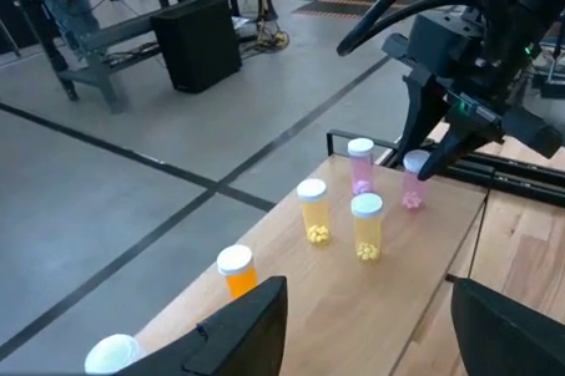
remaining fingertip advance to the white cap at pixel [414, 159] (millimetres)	295
